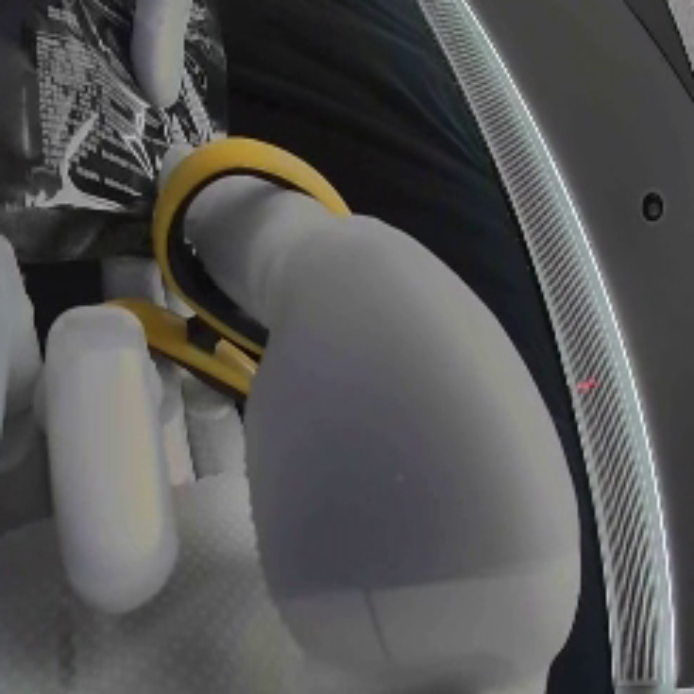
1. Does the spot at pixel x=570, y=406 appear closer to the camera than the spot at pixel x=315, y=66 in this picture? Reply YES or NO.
NO
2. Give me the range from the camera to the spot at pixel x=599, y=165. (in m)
1.18
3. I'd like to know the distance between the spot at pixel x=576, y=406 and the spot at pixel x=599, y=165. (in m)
0.68
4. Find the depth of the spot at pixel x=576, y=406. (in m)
1.28
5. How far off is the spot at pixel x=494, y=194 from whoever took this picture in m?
1.44
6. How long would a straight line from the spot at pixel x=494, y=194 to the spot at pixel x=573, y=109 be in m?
0.42
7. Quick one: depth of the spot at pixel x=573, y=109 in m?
1.23
